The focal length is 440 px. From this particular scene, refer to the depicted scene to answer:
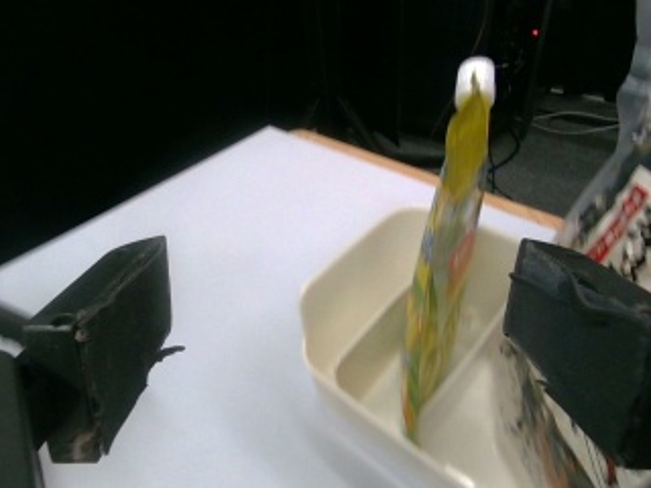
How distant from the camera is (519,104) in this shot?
1717 mm

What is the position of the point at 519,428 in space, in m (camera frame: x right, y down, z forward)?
(0.111, 0.106, 0.261)

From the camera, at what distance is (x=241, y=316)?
385mm

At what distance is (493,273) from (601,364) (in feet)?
0.82

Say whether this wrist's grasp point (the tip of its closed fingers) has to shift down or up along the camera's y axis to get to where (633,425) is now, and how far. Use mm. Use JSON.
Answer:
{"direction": "down", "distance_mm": 19}

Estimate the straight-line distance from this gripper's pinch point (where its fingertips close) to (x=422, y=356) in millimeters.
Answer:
124

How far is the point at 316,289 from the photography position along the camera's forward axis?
284 mm

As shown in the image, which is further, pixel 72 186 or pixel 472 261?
pixel 72 186

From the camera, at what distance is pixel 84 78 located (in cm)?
97.4

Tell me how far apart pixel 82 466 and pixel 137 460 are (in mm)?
39

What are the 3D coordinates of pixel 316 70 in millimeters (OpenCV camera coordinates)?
(-33, -591, 1500)

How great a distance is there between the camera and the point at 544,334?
8.8cm

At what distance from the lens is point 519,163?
165.7 centimetres

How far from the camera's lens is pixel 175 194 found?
21.38 inches

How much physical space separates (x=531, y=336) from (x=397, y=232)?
9.48 inches

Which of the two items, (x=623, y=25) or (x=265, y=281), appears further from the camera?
(x=623, y=25)

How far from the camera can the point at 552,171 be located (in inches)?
63.02

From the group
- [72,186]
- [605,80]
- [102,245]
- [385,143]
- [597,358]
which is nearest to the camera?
[597,358]

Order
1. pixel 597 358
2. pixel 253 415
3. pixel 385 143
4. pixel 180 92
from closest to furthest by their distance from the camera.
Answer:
pixel 597 358 → pixel 253 415 → pixel 180 92 → pixel 385 143

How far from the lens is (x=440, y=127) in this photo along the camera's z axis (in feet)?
5.19

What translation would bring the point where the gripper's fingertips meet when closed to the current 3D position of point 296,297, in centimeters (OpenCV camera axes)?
(-2.8, 4.0, 28.3)

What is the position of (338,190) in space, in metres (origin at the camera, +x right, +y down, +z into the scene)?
(0.015, -0.063, 0.522)

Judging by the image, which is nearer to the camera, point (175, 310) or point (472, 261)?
point (472, 261)

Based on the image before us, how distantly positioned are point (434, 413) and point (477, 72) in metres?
0.19

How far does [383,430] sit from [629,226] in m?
0.16

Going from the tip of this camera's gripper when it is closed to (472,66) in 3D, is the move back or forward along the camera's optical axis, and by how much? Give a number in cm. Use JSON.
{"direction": "forward", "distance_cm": 13.2}

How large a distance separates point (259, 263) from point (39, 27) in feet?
2.74
